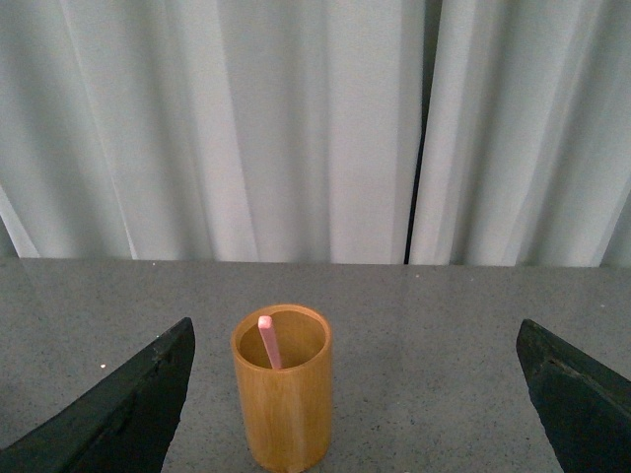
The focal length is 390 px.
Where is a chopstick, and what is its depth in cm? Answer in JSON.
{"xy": [268, 343], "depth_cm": 24.0}
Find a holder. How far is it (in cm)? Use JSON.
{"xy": [283, 395], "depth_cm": 29.3}
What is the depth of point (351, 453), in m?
0.361
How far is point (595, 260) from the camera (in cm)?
62.2
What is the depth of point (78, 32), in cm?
47.3
